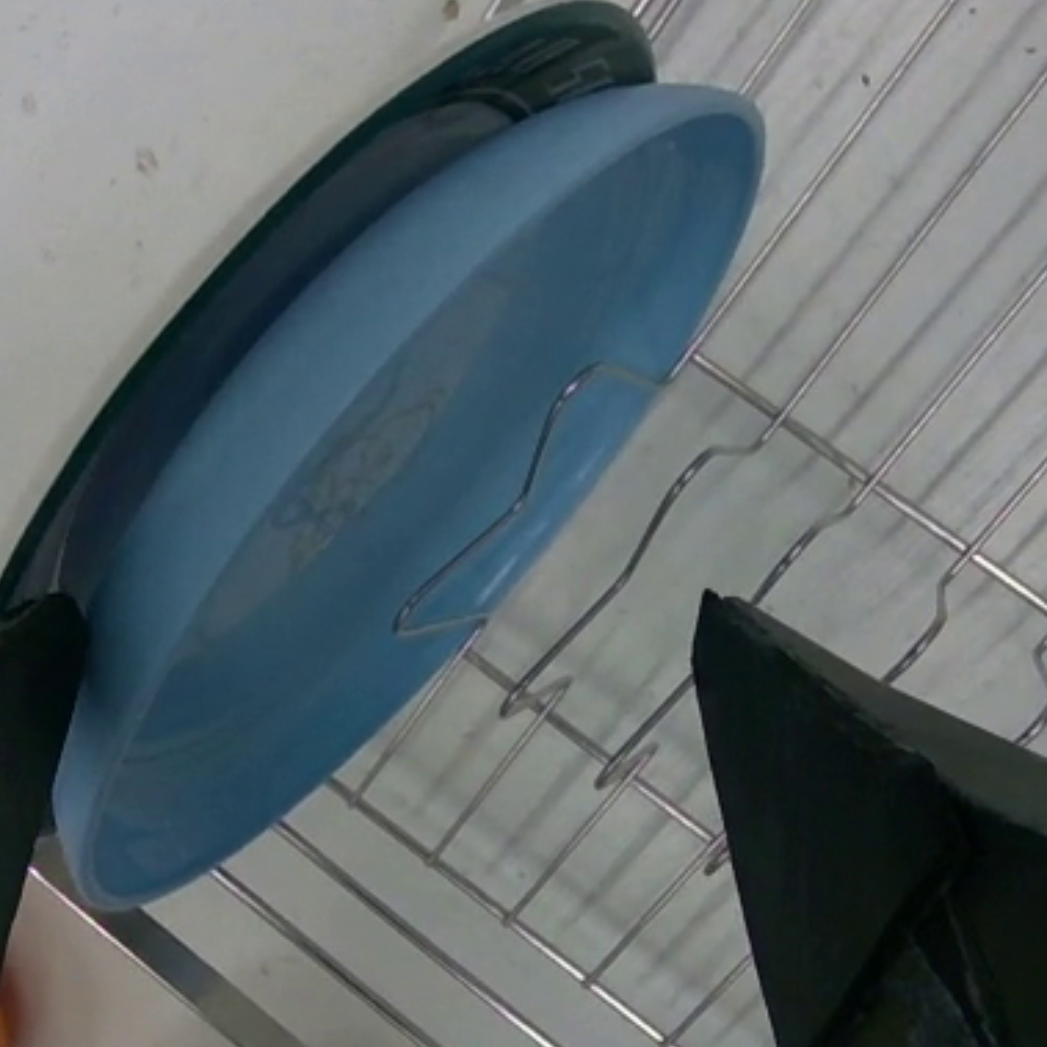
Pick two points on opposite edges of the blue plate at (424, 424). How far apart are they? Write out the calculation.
True span ≈ 15.0 cm
Edge pixels: (72, 864), (666, 87)
Span in pixels = √((666 - 72)² + (864 - 87)²) = 978 px
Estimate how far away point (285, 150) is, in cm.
33.3
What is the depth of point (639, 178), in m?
0.201
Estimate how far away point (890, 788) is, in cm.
9.3
